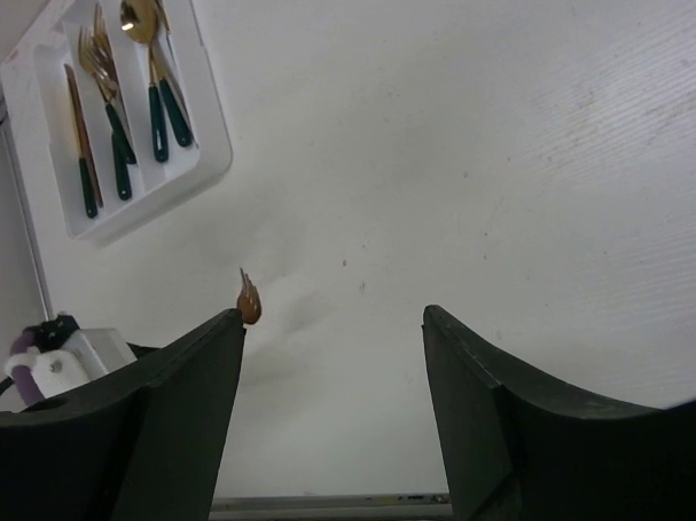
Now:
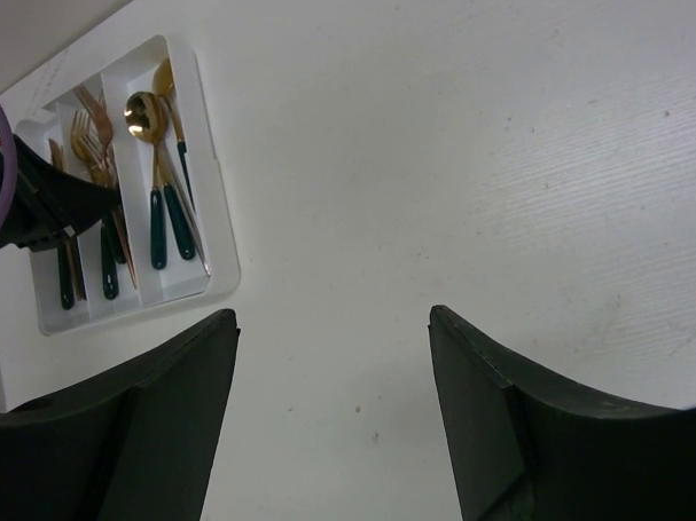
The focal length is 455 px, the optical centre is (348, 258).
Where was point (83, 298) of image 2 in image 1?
[102, 204]
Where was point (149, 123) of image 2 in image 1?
[139, 18]
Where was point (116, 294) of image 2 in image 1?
[129, 195]
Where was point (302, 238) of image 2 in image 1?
[282, 104]
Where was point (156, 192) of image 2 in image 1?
[153, 89]
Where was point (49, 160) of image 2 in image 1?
[67, 86]
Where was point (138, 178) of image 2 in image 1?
[137, 78]
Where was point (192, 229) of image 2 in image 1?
[185, 117]
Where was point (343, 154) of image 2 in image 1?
[313, 10]
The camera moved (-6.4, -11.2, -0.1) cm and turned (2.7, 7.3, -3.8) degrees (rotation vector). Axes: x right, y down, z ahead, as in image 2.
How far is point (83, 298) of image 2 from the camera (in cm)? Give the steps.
Match in image 1: (102, 204)
Lens distortion: small
Without the rotation = (102, 204) rotated by (-2.7, -7.3, 3.8) degrees = (27, 203)
Parallax in y = 203 - 298 = -95 px
Pixels from centre = 203 - 258 = -55 px
Depth = (focal length * move down - pixels from centre * move ahead) / parallax = (455 * (-11.2) - (-55) * (-0.1)) / (-95) = (-5096 - 5.5) / (-95) = -5101.5 / (-95) = 53.7 cm
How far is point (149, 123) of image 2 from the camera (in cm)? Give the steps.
Match in image 1: (139, 18)
Lens distortion: small
Without the rotation = (139, 18) rotated by (-2.7, -7.3, 3.8) degrees = (87, 14)
Parallax in y = 14 - 123 = -109 px
Pixels from centre = 14 - 258 = -244 px
Depth = (focal length * move down - pixels from centre * move ahead) / parallax = (455 * (-11.2) - (-244) * (-0.1)) / (-109) = (-5096 - 24.4) / (-109) = -5120.4 / (-109) = 47.0 cm
